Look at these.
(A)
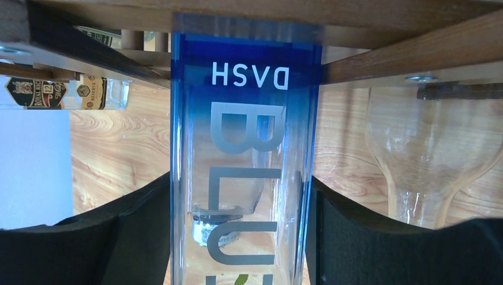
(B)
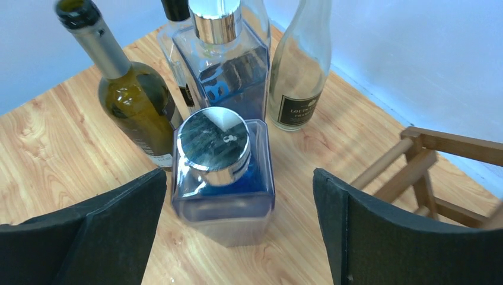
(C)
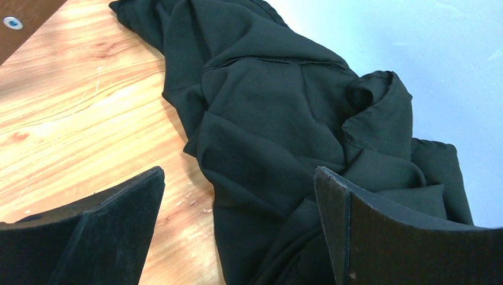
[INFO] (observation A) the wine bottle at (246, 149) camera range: 9.9 centimetres
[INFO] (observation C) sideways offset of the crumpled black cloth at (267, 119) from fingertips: 2.0 centimetres to the right
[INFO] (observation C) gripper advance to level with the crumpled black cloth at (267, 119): 6.3 centimetres
